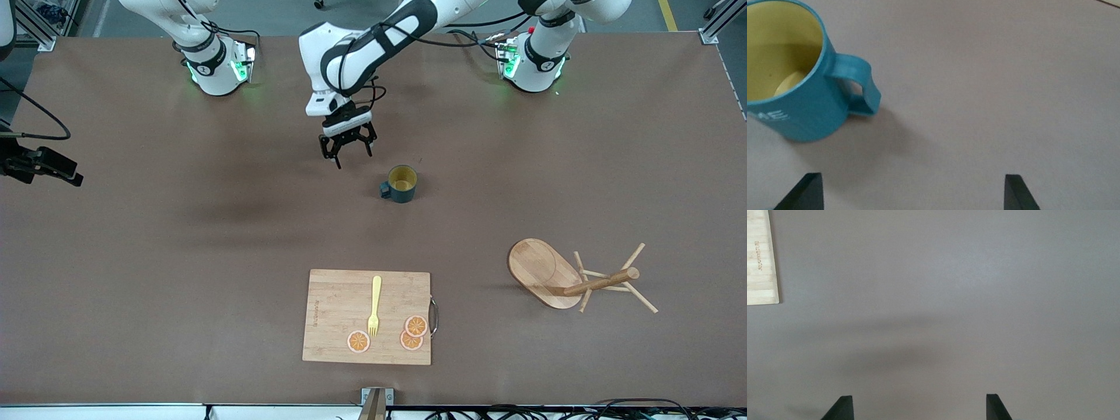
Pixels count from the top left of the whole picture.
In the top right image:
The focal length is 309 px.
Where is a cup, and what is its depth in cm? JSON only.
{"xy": [772, 73], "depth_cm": 27.0}
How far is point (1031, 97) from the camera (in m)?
0.29
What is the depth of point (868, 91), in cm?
22.6
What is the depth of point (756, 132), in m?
0.27
